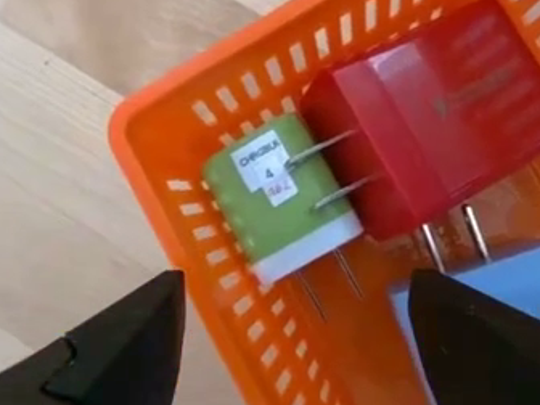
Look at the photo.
### If the robot clears objects from right to left in the image, which does it pick first, the red charger located at <444, 110> or the green charger located at <280, 198>?
the red charger

### After rotating the picture a whole turn, is the red charger located at <444, 110> on the left or right of the green charger located at <280, 198>?
right

### Working up from the photo's lower edge, would the green charger located at <280, 198> be met later than the red charger located at <444, 110>?
no

